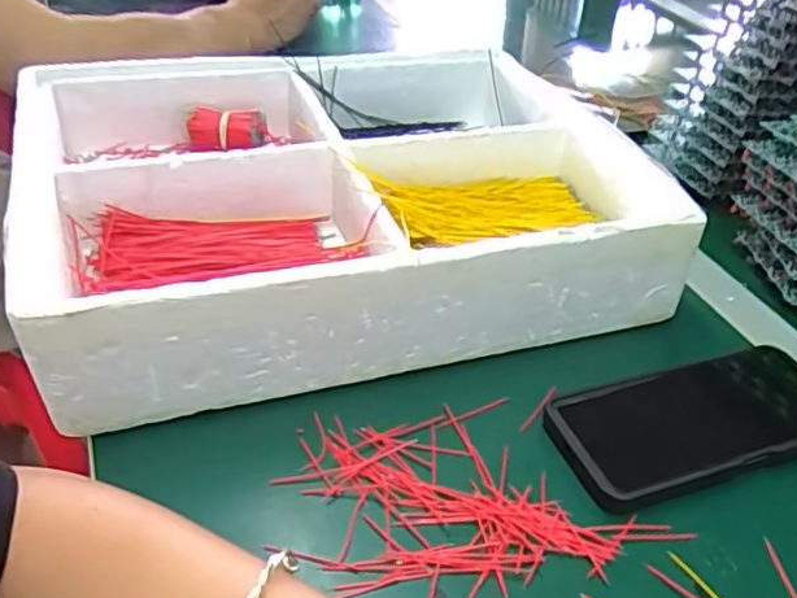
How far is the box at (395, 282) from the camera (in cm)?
51.5
